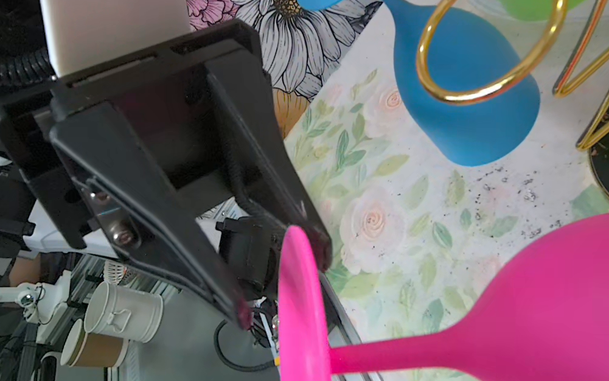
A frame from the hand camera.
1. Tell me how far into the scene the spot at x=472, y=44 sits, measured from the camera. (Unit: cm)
24 cm
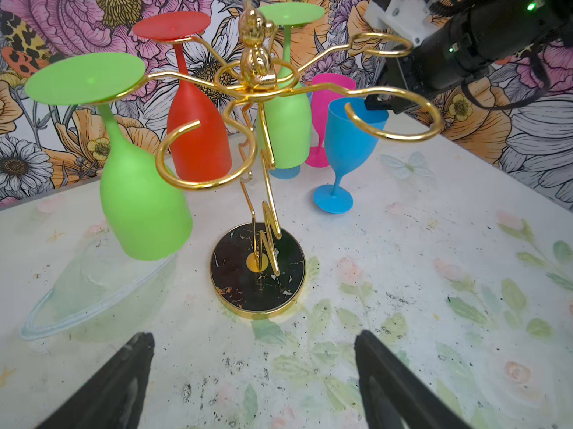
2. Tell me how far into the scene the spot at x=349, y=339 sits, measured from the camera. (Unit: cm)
36 cm
